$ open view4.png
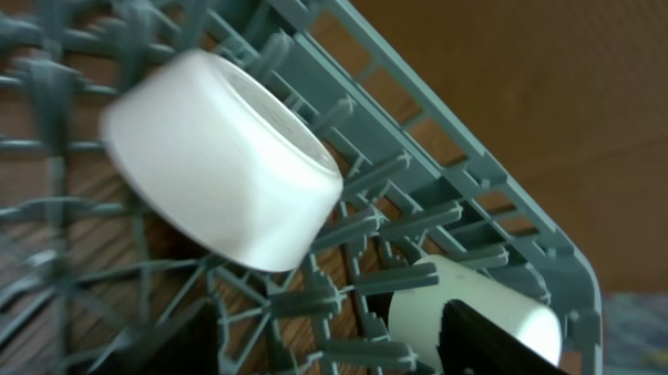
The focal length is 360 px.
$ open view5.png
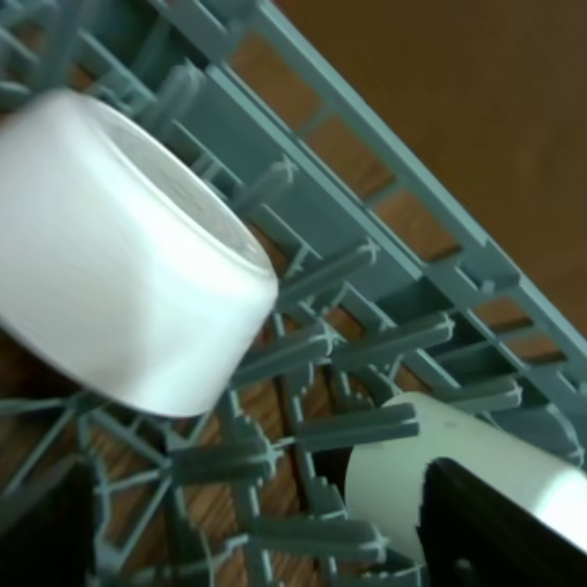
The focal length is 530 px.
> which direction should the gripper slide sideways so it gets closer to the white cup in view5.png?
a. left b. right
b
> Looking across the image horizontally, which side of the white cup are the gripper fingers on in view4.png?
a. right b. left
b
